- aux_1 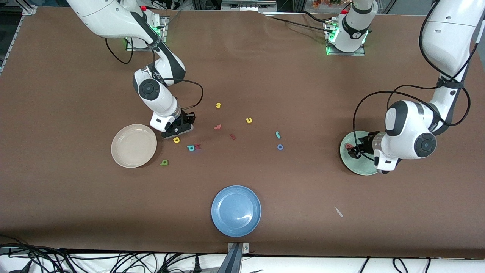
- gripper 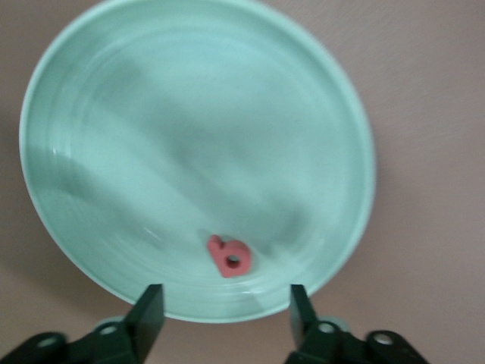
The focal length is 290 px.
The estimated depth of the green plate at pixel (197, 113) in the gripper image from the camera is 17.0 cm.
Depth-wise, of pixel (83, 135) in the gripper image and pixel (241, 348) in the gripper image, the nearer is pixel (83, 135) in the gripper image.
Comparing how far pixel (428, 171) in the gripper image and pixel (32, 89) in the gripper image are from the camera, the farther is pixel (428, 171) in the gripper image.
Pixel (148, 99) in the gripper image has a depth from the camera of 16.8 cm.
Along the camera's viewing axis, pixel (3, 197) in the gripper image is 20.7 cm out.
